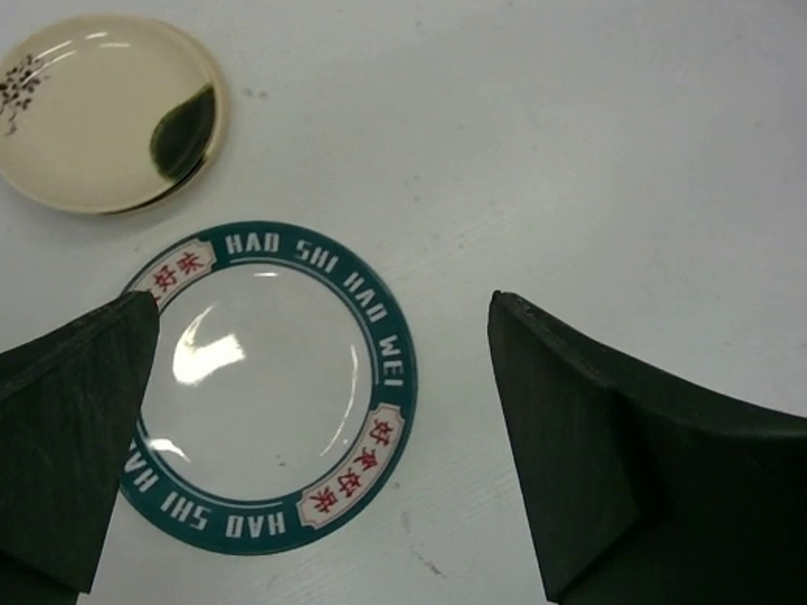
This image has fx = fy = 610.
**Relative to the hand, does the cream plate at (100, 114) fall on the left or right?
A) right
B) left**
B

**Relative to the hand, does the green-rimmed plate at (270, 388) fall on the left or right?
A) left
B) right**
A

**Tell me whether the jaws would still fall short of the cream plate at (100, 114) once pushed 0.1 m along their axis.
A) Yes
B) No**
A

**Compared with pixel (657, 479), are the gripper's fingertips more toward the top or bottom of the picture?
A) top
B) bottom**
A

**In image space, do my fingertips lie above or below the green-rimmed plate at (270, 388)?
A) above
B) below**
A

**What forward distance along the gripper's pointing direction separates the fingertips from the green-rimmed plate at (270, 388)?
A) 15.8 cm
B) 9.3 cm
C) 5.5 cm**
B

